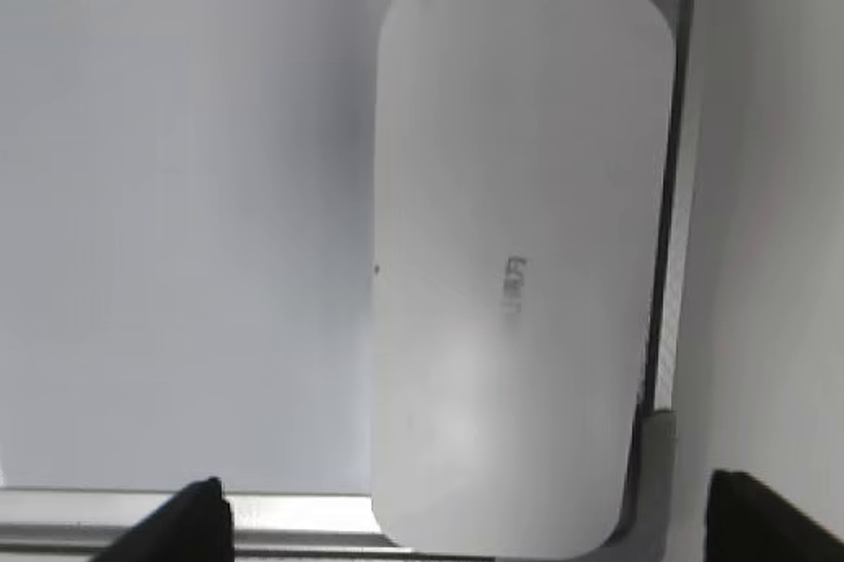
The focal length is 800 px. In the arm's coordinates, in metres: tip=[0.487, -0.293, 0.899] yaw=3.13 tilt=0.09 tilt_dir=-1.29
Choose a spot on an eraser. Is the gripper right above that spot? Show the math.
Eraser: at (510, 271)
Going straight down, the gripper lands at: (467, 370)
Gap right in the picture ≈ 0.011 m
Gap up in the picture ≈ 0.023 m
Picture right, in the arm's axes = (cos(yaw), sin(yaw)) = (cos(3.13), sin(3.13)) = (-1.000, 0.012)
Picture up, in the arm's axes = (-sin(yaw), cos(yaw)) = (-0.012, -1.000)
Move = gap right × picture right + gap up × picture up = 0.011 × (-1.000, 0.012) + 0.023 × (-0.012, -1.000) = (-0.011, -0.023) m
New position = tip + move = (0.487, -0.293) + (-0.011, -0.023) = (0.476, -0.316) m
Length of the move = √((-0.011)² + (-0.023)²) = 0.025 m
Lined up (within 0.02 m)? 0.025 ≥ 0.02, so no
